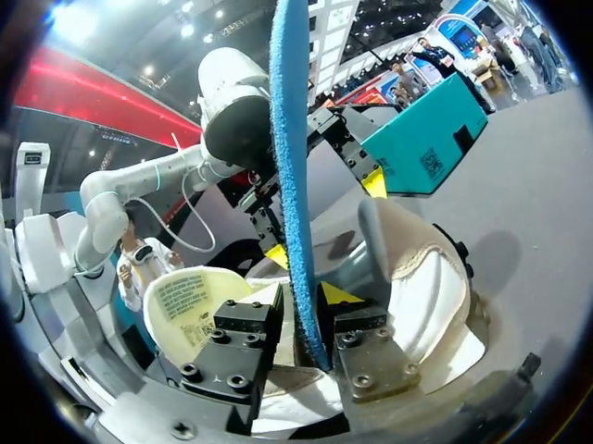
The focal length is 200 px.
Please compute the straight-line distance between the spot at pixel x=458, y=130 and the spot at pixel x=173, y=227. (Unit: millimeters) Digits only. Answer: 3255
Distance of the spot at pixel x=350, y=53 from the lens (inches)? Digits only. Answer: 204.7
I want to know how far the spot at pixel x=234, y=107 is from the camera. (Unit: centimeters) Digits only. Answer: 12.4
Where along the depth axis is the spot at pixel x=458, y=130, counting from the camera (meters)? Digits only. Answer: 0.270
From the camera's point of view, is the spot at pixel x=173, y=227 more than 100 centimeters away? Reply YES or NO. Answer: YES.
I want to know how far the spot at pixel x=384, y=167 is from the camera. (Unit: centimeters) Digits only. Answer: 39.0
